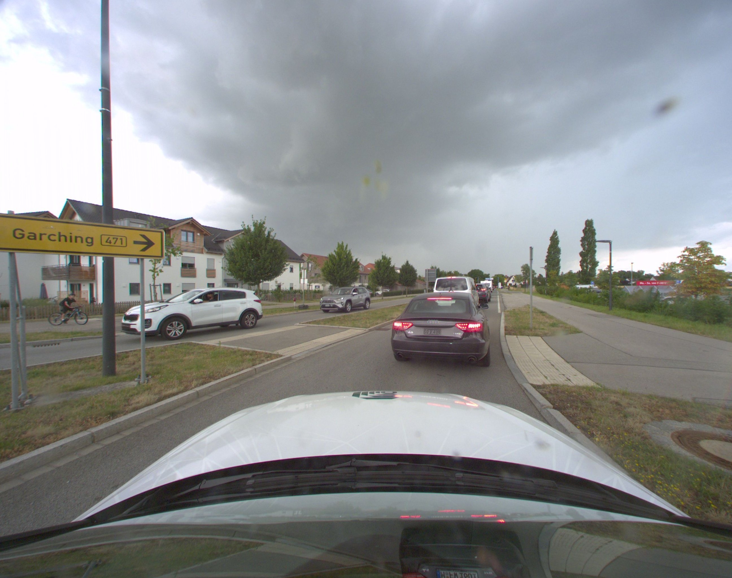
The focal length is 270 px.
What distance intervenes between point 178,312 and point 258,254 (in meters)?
11.9

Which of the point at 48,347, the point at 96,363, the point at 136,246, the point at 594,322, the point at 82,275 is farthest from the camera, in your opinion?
the point at 82,275

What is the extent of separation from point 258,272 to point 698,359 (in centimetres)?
2028

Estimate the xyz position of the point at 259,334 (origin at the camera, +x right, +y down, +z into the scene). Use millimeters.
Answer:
(-3730, 1562, 9126)

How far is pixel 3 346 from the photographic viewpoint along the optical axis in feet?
25.3

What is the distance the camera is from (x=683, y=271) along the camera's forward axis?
1766 centimetres

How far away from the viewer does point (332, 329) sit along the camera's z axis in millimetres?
10098

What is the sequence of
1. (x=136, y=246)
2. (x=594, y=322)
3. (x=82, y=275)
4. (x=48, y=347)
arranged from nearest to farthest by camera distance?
(x=136, y=246) → (x=48, y=347) → (x=594, y=322) → (x=82, y=275)

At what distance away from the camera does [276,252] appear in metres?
20.4

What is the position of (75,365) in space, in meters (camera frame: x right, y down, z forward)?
(-5.80, 1.51, 5.37)

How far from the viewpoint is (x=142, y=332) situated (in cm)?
812

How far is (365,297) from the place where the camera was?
19.5 m

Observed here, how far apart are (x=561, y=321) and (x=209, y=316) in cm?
1278

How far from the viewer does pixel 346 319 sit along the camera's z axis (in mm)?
12848

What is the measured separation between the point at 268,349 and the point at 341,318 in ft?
20.7

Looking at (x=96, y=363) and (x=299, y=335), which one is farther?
(x=299, y=335)

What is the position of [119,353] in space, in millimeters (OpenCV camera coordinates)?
(-5828, 1504, 6348)

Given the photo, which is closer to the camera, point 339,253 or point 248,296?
point 248,296

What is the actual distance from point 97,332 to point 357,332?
34.9ft

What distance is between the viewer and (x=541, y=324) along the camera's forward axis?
374 inches

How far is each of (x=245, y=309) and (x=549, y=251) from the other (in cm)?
7903

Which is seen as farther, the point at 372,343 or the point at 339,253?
the point at 339,253

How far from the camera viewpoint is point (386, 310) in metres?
17.3
